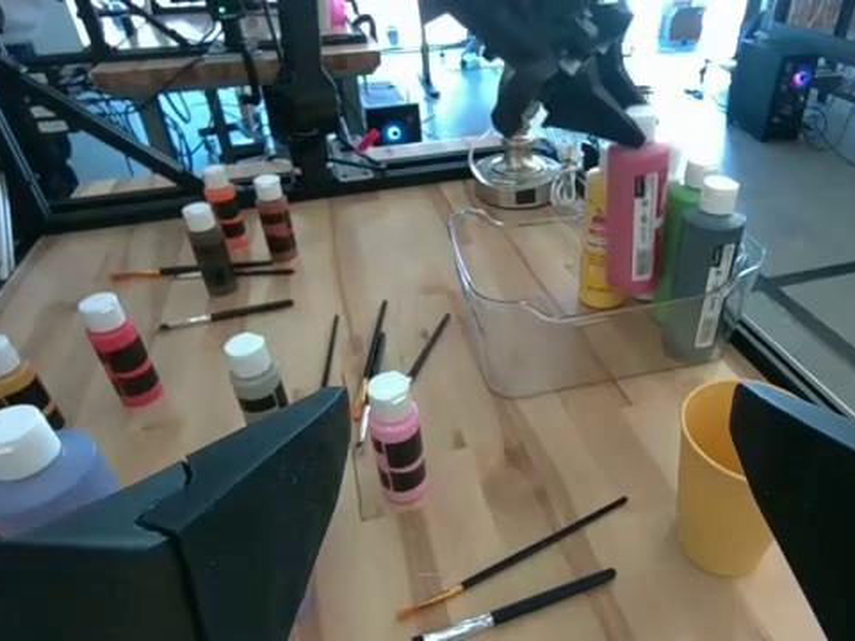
**If I want a cropped picture showing the white cap near (11,438) without the orange cup, should I cut from the left or right side?**
right

**From the camera's view, which side of the white cap near (11,438) faces away from the green paint bottle near (684,193), right or left, so a sideways reach there won't hit the green paint bottle near (684,193)?**
left

**Someone sees this photo reflected in a mirror. Which half, right or left, should they look at to find the orange cup?**
left

**Is the claim 'the orange cup is nearer the camera than the green paint bottle near (684,193)' false?**
no

**Once the picture is rotated 180 degrees, which would have the larger top-origin y pixel value, the orange cup or the green paint bottle near (684,193)?**
the green paint bottle

**Tearing strips off a print of this image starting at its bottom, which of the green paint bottle near (684,193) or the orange cup is torn away first?**
the orange cup

